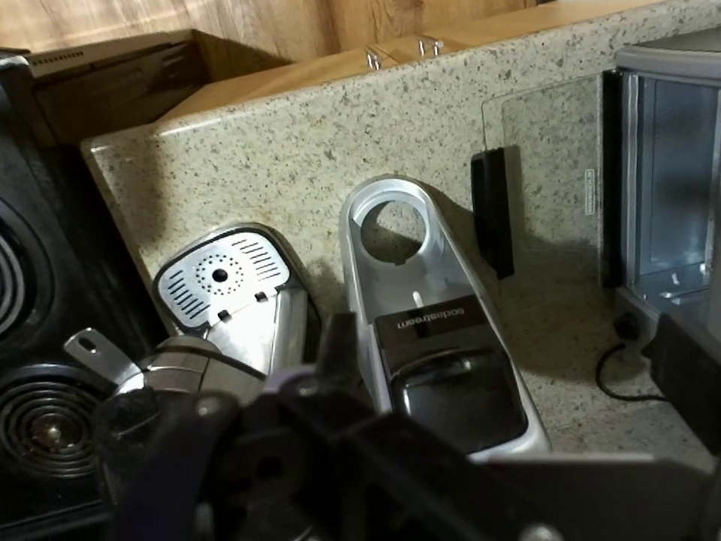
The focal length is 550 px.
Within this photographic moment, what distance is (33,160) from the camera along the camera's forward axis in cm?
58.8

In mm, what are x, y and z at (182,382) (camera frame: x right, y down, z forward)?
(-133, 85, 428)

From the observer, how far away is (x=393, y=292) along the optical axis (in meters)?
0.575

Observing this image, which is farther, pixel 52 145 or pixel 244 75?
pixel 244 75

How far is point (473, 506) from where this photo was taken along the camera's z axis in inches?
2.88

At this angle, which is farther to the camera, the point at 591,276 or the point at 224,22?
the point at 224,22

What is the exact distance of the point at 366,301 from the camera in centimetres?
52.1

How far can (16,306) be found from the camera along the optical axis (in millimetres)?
650

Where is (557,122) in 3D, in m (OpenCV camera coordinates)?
(0.242, -0.182, 0.661)

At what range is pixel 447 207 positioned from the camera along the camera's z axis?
699mm

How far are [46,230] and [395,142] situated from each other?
0.396 meters

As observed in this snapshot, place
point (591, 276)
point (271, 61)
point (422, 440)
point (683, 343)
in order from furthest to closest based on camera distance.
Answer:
point (271, 61) > point (591, 276) > point (683, 343) > point (422, 440)

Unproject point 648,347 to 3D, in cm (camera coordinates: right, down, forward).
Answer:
(35.7, 9.6, 66.0)

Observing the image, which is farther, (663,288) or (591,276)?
(591,276)

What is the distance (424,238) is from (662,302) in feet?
1.029

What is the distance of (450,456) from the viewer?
87 mm

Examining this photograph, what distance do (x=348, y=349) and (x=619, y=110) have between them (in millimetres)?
616

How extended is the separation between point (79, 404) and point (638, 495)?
0.751 m

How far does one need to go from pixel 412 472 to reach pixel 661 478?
1.66 inches

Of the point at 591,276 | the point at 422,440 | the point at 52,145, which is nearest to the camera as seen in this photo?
the point at 422,440

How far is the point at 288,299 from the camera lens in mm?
688

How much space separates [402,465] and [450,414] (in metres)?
0.268

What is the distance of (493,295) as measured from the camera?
0.758 m
